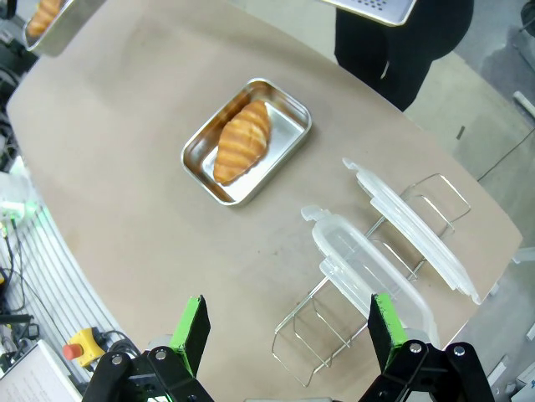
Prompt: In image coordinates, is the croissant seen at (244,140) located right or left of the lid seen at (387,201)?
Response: Left.

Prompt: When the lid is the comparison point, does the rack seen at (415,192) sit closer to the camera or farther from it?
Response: Farther.

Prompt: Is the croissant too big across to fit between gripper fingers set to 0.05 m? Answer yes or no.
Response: Yes.

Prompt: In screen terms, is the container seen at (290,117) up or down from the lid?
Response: Up.

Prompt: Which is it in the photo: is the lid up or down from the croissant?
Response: Down.

